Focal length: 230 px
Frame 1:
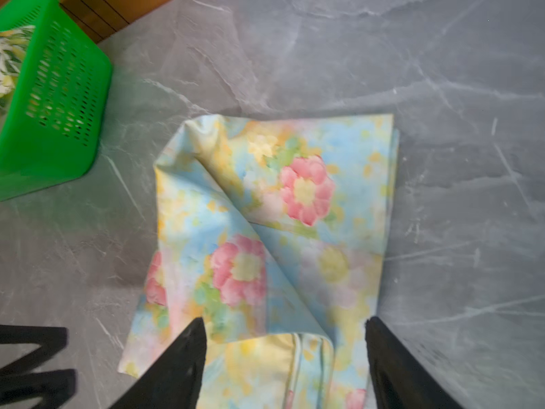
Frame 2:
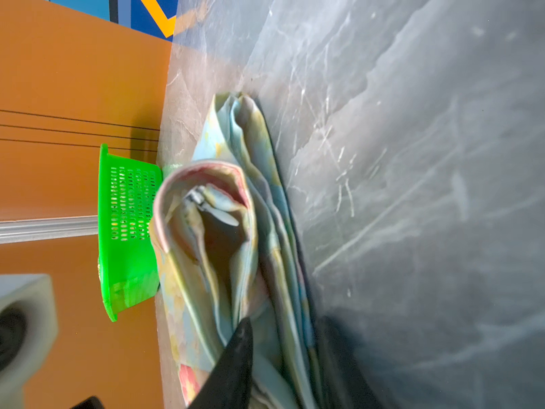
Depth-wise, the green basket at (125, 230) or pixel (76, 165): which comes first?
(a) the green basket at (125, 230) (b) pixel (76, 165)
a
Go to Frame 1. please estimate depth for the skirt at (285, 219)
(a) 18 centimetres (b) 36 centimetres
a
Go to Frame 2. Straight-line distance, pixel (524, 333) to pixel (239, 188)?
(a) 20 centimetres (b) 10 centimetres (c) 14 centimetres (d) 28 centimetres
b
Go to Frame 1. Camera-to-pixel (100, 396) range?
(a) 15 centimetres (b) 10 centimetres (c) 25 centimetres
c
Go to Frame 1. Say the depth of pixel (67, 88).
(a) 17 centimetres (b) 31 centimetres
b
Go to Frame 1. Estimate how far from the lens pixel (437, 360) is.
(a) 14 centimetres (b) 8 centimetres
a
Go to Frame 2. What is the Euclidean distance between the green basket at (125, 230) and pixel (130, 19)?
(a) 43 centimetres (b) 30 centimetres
b
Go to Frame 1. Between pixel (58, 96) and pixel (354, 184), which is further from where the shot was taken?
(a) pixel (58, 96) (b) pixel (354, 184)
a
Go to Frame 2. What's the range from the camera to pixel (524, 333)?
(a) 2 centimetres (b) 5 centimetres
b
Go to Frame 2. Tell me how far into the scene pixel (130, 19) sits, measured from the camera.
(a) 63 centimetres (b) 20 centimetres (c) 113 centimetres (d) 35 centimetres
d
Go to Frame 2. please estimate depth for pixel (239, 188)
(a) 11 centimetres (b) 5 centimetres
a
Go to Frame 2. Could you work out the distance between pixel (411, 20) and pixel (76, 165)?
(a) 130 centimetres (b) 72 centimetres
b
